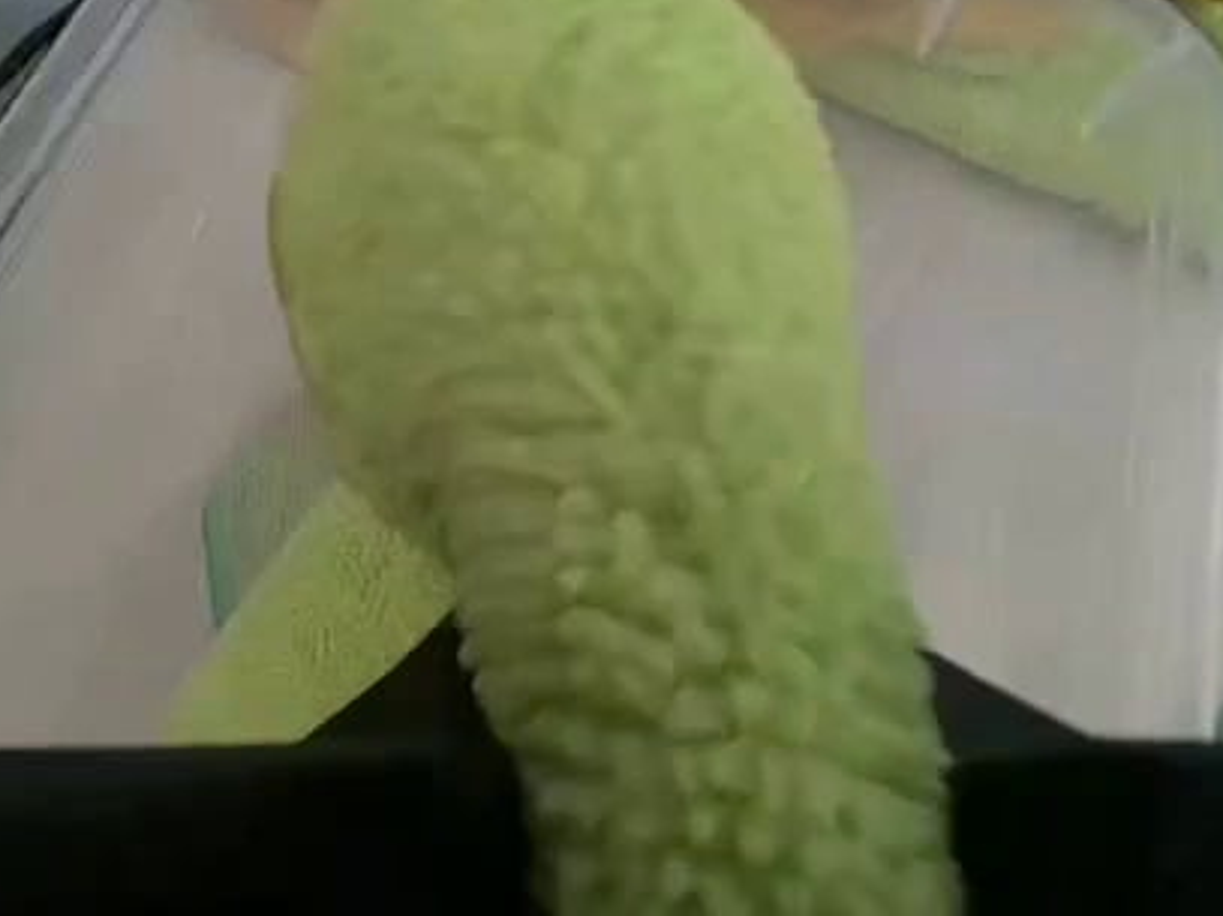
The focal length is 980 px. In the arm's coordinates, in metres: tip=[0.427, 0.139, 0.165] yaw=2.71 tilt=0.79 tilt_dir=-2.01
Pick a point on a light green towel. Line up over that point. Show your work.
Light green towel: pixel (590, 376)
Where the gripper would land: (639, 543)
Gap right in the picture ≈ -0.008 m
Gap up in the picture ≈ 0.002 m
Picture right, in the arm's axes = (cos(yaw), sin(yaw)) = (cos(2.71), sin(2.71)) = (-0.908, 0.418)
Picture up, in the arm's axes = (-sin(yaw), cos(yaw)) = (-0.418, -0.908)
Move = gap right * picture right + gap up * picture up = -0.008 * (-0.908, 0.418) + 0.002 * (-0.418, -0.908) = (0.006, -0.005) m
Goal = tip + move = (0.427, 0.139) + (0.006, -0.005) = (0.433, 0.134) m
Distance to move = sqrt(0.006^2 + (-0.005)^2) = 0.008 m
Lined up to begin with (within 0.02 m)? 0.008 < 0.02, so yes
